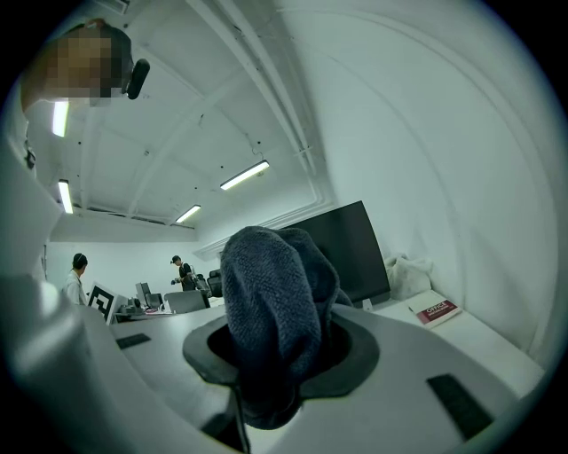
Input: Along the viewing direction, how far away is the surface at (326, 141)?
[a] 1.9 meters [b] 0.9 meters [c] 0.5 meters
Output: a
Input: Let me know whether the surface at (241, 110) is farther from the camera than 3 meters.
[a] Yes [b] No
Output: b
Input: Please report the distance between the lens and the surface at (216, 260).
[a] 5.0 meters [b] 2.5 meters
Output: a
Input: So which is further, the surface at (241, 136) or the surface at (217, 260)?
[a] the surface at (217, 260) [b] the surface at (241, 136)
Output: a
